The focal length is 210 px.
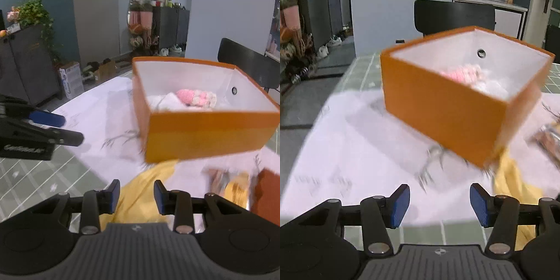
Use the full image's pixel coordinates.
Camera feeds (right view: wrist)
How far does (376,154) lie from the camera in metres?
0.30

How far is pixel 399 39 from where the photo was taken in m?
1.82

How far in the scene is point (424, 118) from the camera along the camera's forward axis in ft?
1.00

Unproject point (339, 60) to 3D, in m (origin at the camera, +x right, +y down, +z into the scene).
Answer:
(-1.067, -1.030, 2.402)

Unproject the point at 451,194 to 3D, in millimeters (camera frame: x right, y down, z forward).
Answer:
(39, 70, 252)

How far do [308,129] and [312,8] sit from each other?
188.3cm

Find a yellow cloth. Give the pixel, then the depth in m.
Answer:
(507, 180), 0.257 m

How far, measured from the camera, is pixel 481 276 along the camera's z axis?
47 mm

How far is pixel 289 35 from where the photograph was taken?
1913 mm

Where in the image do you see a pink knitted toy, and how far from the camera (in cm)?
(463, 73), 38.2 cm

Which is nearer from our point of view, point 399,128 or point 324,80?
point 399,128

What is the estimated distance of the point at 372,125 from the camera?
347 millimetres

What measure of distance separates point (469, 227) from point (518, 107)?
16.3 centimetres

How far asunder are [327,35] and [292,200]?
3.26 m

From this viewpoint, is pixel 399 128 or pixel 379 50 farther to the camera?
pixel 379 50

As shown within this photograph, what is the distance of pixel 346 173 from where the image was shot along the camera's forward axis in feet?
0.90

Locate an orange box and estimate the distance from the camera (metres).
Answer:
(447, 112), 0.263 metres

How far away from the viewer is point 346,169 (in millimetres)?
280

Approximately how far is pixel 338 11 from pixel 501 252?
12.848ft

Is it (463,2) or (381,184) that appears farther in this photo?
(463,2)
